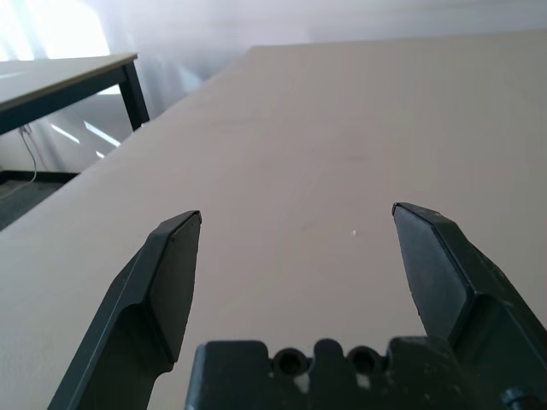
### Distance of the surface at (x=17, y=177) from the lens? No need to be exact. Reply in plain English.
Estimated at 2394 millimetres.

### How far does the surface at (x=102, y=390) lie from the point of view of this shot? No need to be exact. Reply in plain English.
Approximately 65 millimetres.

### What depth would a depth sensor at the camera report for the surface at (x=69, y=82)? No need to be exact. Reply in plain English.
Somewhere near 986 millimetres.

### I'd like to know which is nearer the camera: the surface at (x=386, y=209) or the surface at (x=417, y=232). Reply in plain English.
The surface at (x=417, y=232) is closest.

